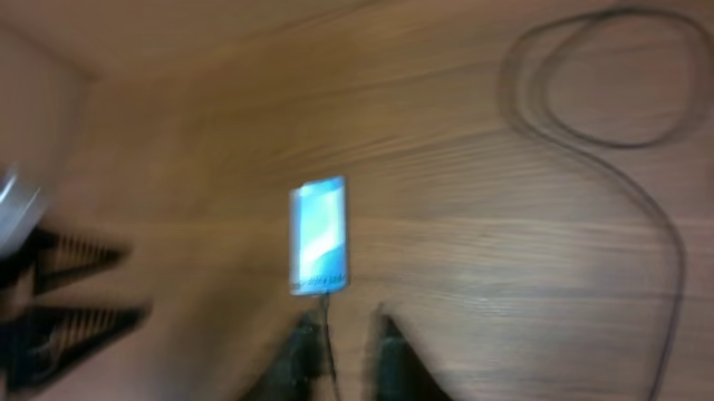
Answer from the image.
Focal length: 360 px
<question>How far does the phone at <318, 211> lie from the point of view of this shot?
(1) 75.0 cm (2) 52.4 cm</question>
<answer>(2) 52.4 cm</answer>
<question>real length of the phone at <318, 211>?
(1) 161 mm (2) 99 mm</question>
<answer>(1) 161 mm</answer>
